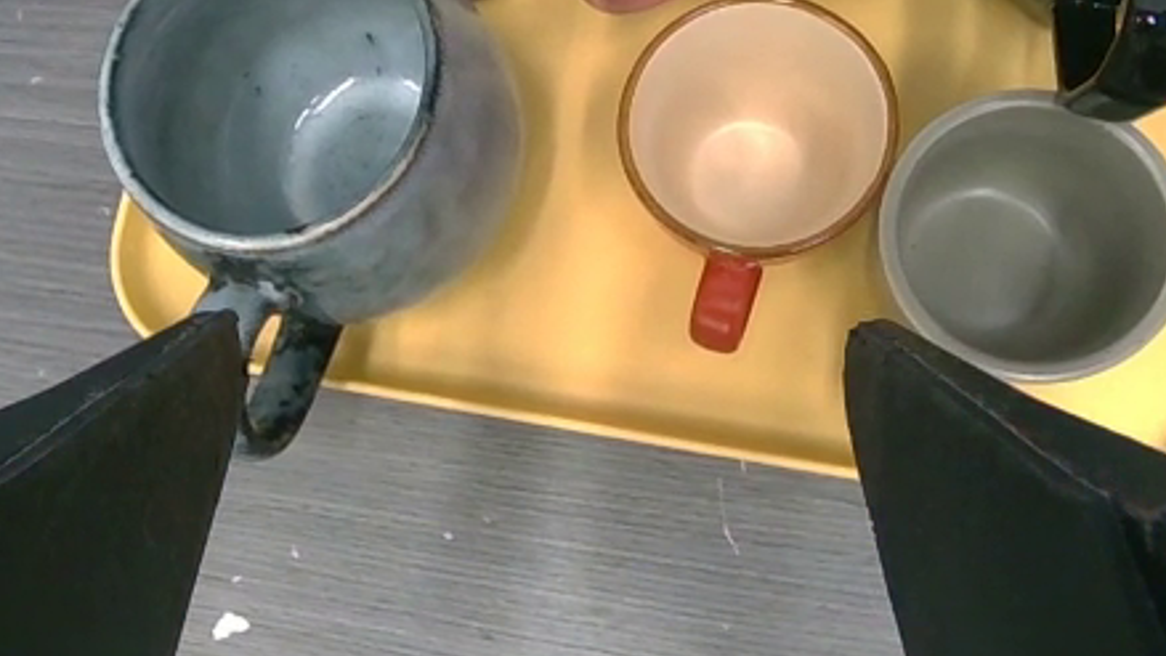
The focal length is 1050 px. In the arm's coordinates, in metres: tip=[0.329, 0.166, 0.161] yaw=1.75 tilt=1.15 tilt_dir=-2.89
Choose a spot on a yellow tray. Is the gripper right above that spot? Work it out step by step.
Yellow tray: pixel (559, 333)
Where the gripper would land: (625, 415)
Error right in the picture ~ -0.018 m
Error up in the picture ~ 0.023 m
Picture right, in the arm's axes = (cos(yaw), sin(yaw)) = (cos(1.75), sin(1.75)) = (-0.178, 0.984)
Picture up, in the arm's axes = (-sin(yaw), cos(yaw)) = (-0.984, -0.178)
Move = error right * picture right + error up * picture up = -0.018 * (-0.178, 0.984) + 0.023 * (-0.984, -0.178) = (-0.019, -0.022) m
Target = tip + move = (0.329, 0.166) + (-0.019, -0.022) = (0.310, 0.144) m
Length of the move = sqrt((-0.019)**2 + (-0.022)**2) = 0.029 m
Lined up (within 0.02 m)? 0.029 >= 0.02, so no
